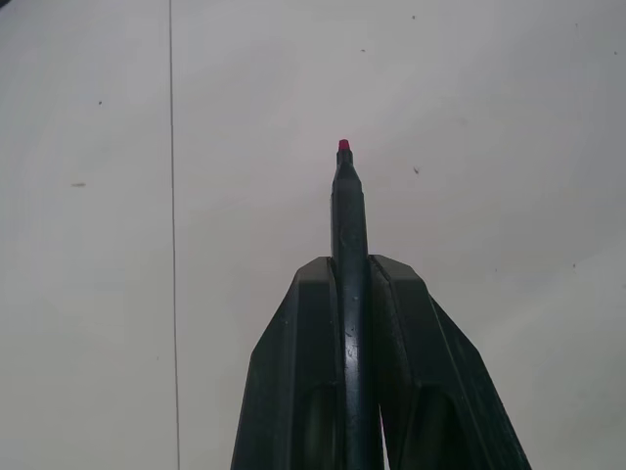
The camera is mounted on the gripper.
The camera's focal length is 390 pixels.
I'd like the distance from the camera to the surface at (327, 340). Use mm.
Estimated at 63 mm.
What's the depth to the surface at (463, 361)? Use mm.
Maybe 63 mm.
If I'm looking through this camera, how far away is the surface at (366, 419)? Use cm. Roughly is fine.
It's 7 cm away.
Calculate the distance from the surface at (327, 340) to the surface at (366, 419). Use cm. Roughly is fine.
Close to 2 cm.
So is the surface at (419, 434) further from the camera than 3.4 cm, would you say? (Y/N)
Y
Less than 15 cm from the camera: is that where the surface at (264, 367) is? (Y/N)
Y
